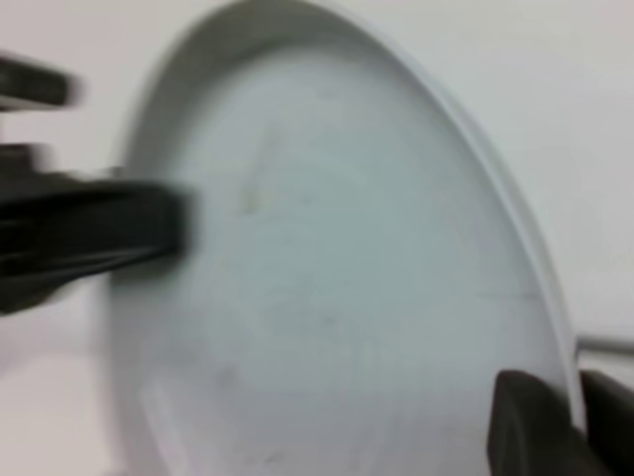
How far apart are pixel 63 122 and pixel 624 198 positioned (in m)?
0.633

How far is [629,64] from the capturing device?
0.478 m

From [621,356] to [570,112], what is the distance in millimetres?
234

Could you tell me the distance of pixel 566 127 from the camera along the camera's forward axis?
20.58 inches

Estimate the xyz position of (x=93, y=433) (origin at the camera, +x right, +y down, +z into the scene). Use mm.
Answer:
(-315, 263, 899)

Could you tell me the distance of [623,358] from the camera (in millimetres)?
570

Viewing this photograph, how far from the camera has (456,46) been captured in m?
0.541

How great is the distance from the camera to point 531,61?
519mm

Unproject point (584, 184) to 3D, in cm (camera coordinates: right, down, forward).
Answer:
(24.0, -6.1, 52.3)

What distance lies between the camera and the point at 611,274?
0.520 metres

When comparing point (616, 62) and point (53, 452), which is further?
point (53, 452)

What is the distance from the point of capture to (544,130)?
0.534m

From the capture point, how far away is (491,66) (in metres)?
0.536

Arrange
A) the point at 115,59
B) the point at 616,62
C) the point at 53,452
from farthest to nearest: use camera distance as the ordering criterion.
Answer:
the point at 53,452 > the point at 115,59 > the point at 616,62

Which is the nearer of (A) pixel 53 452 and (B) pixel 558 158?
(B) pixel 558 158

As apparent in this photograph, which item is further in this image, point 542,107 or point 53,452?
point 53,452

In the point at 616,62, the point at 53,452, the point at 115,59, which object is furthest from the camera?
the point at 53,452

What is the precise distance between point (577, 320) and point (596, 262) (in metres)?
0.072

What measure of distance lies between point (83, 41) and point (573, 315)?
593 millimetres

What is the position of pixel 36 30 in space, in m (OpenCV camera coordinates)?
(-0.320, -0.267, 0.719)

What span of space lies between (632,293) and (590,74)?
0.186 meters

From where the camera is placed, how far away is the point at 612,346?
565 mm

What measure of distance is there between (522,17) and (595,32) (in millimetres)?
59
